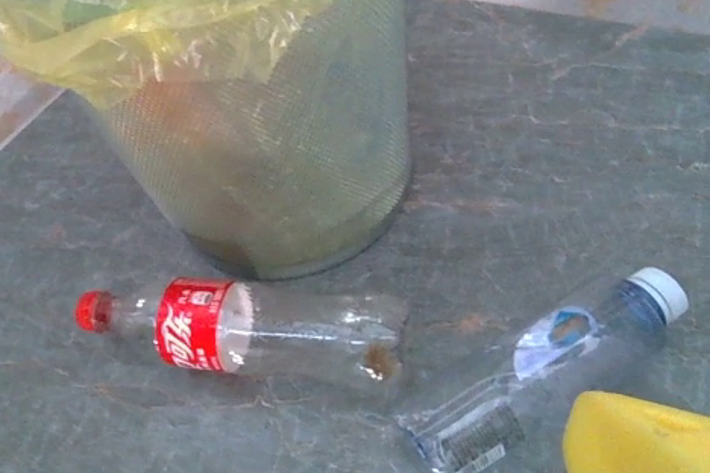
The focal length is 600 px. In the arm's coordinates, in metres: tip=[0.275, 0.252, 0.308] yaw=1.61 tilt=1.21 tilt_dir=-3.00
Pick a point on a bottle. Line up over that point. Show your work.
Bottle: pixel (492, 400)
Going straight down, the gripper lands: below the image
Gap right in the image ≈ 0.056 m
Gap up in the image ≈ 0.093 m
Image right, in the arm's axes = (cos(yaw), sin(yaw)) = (cos(1.61), sin(1.61)) = (-0.039, 0.999)
Image up, in the arm's axes = (-sin(yaw), cos(yaw)) = (-0.999, -0.039)
Move = gap right * image right + gap up * image up = 0.056 * (-0.039, 0.999) + 0.093 * (-0.999, -0.039) = (-0.095, 0.052) m
Target = tip + move = (0.275, 0.252) + (-0.095, 0.052) = (0.180, 0.304) m
Length of the move = sqrt((-0.095)^2 + 0.052^2) = 0.108 m
Already lined up (within 0.02 m)? 0.108 >= 0.02, so no
